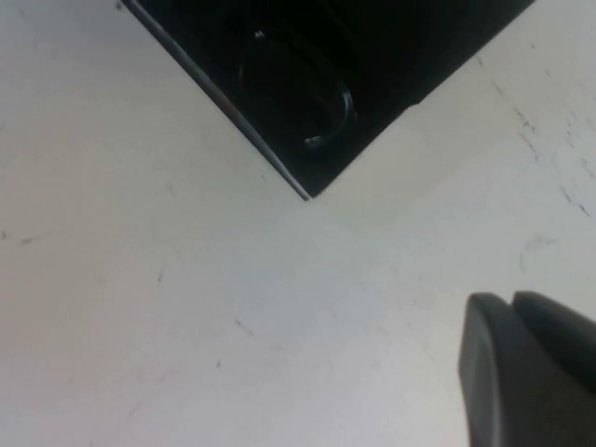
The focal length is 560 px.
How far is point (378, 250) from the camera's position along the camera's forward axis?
30.0 centimetres

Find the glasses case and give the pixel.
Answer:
[308, 182]

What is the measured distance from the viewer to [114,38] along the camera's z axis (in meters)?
0.284

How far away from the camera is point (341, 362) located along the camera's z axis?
30.1 centimetres

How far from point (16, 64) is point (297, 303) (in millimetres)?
185

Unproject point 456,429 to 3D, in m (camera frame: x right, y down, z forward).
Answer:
(0.086, 0.104, 0.305)

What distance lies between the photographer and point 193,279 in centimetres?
29.9

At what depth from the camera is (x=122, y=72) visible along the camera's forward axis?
0.287m

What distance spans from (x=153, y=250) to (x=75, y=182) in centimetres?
5.2

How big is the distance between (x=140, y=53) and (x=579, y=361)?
264 millimetres

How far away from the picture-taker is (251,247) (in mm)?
301

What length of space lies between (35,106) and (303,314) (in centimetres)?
17.2

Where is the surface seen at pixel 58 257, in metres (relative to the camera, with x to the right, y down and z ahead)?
(-0.123, 0.011, 0.293)

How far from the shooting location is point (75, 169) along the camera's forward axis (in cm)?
29.2

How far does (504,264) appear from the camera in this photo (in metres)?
0.304
